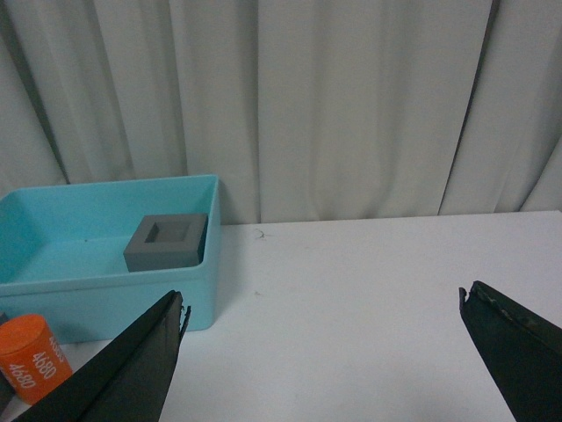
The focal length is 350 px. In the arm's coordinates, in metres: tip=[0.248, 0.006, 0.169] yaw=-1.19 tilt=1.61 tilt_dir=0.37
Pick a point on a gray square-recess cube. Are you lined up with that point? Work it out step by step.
Gray square-recess cube: at (164, 242)
Going straight down, the gripper lands: below the image
Offset right in the image: about -0.165 m
Offset up in the image: about 0.308 m
Image right, in the arm's axes = (cos(yaw), sin(yaw)) = (cos(-1.19), sin(-1.19)) = (0.372, -0.928)
Image up, in the arm's axes = (-sin(yaw), cos(yaw)) = (0.928, 0.372)
Move = offset right * image right + offset up * image up = -0.165 * (0.372, -0.928) + 0.308 * (0.928, 0.372) = (0.224, 0.268) m
Goal = tip + move = (0.248, 0.006) + (0.224, 0.268) = (0.472, 0.274) m
Distance to move = sqrt(0.224^2 + 0.268^2) = 0.349 m
Lined up (within 0.02 m)? 0.349 >= 0.02, so no
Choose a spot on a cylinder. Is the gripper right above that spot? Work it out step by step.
Cylinder: at (33, 364)
Going straight down, the gripper lands: below the image
Offset right in the image: about -0.241 m
Offset up in the image: about 0.141 m
Image right, in the arm's axes = (cos(yaw), sin(yaw)) = (cos(-1.19), sin(-1.19)) = (0.372, -0.928)
Image up, in the arm's axes = (-sin(yaw), cos(yaw)) = (0.928, 0.372)
Move = offset right * image right + offset up * image up = -0.241 * (0.372, -0.928) + 0.141 * (0.928, 0.372) = (0.041, 0.276) m
Goal = tip + move = (0.248, 0.006) + (0.041, 0.276) = (0.289, 0.282) m
Distance to move = sqrt(0.041^2 + 0.276^2) = 0.279 m
Lined up (within 0.02 m)? 0.279 >= 0.02, so no
